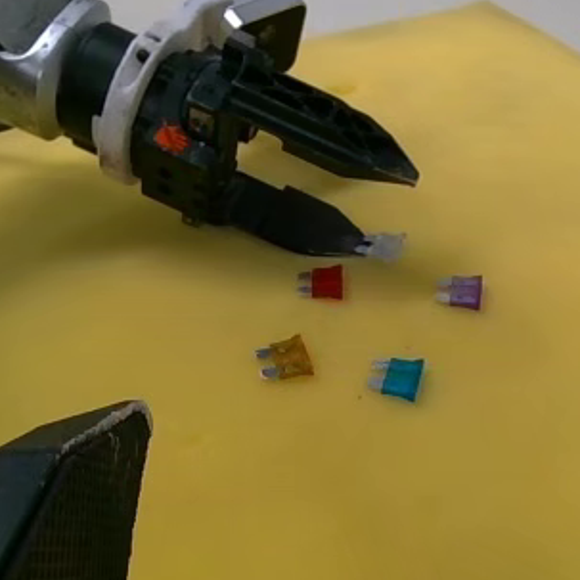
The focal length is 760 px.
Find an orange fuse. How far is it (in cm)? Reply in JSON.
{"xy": [284, 356], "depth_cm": 27.7}
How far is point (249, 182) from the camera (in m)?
0.336
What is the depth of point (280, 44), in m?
0.350
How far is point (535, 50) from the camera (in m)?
0.502
